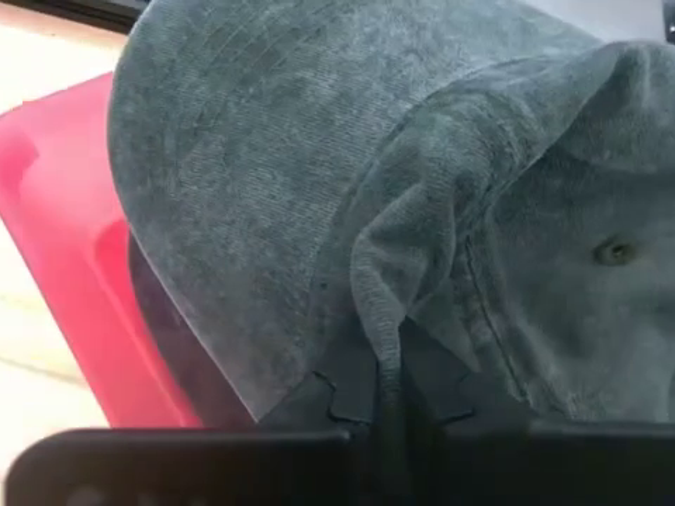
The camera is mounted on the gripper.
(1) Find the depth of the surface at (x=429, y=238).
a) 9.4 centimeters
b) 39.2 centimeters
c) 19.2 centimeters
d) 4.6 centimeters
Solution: a)
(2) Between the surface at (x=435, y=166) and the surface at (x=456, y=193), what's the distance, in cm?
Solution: 0.7 centimeters
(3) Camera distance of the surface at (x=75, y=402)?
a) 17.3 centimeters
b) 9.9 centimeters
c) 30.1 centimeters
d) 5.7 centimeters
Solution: a)
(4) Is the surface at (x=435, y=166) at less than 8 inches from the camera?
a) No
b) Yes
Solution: b)
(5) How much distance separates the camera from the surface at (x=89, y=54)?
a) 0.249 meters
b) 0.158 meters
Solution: a)
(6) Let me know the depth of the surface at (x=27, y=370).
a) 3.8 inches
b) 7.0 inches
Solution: b)
